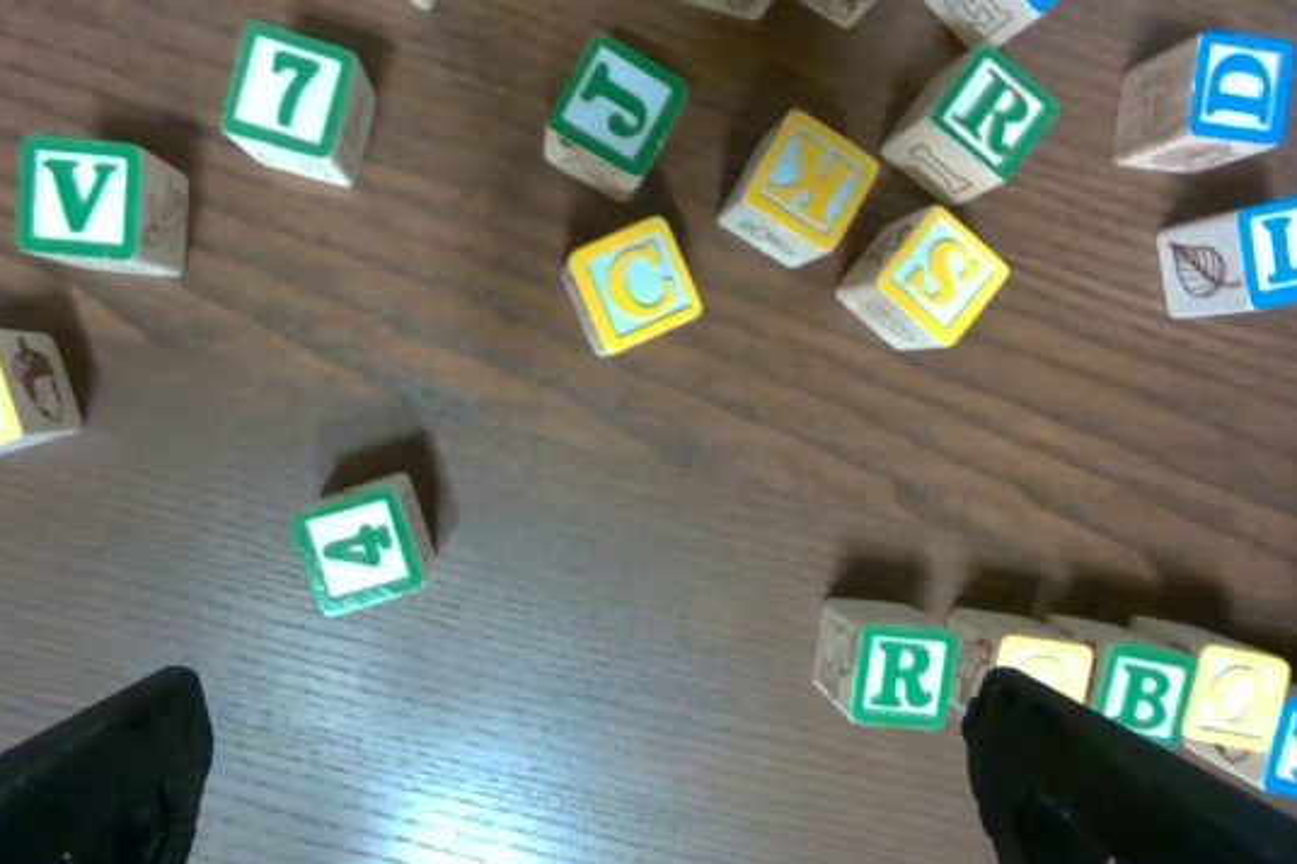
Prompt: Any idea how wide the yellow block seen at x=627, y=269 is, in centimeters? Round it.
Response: 3

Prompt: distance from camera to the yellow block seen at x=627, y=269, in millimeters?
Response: 217

